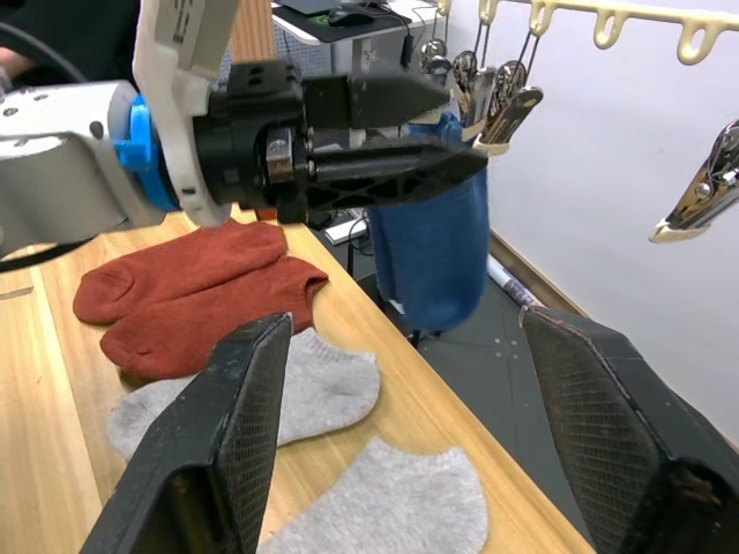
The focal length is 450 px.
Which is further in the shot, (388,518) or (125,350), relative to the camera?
(125,350)

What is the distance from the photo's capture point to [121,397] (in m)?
0.322

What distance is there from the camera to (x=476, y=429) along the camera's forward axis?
320mm

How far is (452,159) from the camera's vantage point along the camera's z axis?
0.177 m

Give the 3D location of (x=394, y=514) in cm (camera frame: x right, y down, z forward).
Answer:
(1.4, 14.8, 27.7)

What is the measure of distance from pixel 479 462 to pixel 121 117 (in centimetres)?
28.5

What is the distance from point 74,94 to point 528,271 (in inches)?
47.62

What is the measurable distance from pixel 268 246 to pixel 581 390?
37.6cm

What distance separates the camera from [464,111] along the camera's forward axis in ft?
0.767

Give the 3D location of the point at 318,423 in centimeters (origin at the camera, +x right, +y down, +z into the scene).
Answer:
(-3.6, 10.1, 30.7)

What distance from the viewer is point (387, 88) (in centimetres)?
20.6

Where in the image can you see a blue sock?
(434, 253)

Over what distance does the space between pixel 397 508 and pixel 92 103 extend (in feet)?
0.877

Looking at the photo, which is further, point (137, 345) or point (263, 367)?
point (137, 345)

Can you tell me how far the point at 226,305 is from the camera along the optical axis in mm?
380

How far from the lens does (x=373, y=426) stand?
1.043ft

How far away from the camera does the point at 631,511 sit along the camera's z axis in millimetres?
64

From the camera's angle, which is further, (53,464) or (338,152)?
(53,464)
